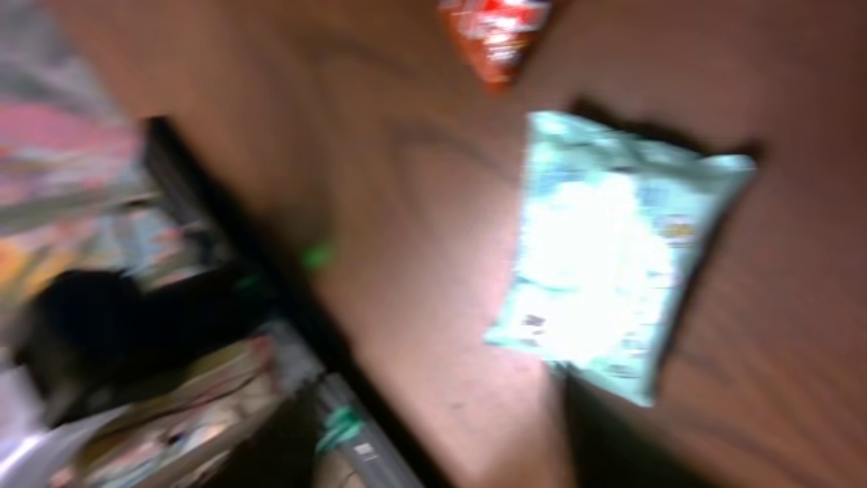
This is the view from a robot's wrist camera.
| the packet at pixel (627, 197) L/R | Right. |
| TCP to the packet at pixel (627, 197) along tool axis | 9.8 centimeters. |
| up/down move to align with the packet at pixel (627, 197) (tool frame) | Up: 1.4 centimeters. |
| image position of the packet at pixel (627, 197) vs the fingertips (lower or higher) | Higher. |
